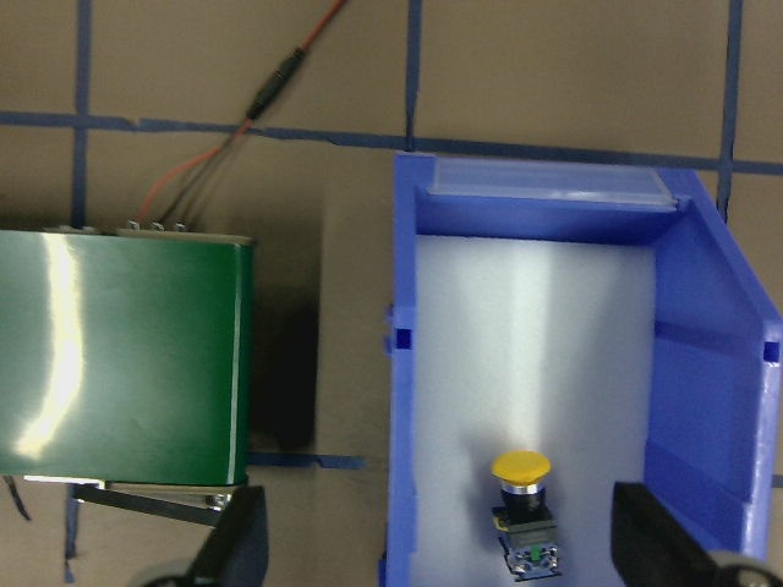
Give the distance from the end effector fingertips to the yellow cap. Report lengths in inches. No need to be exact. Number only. 9
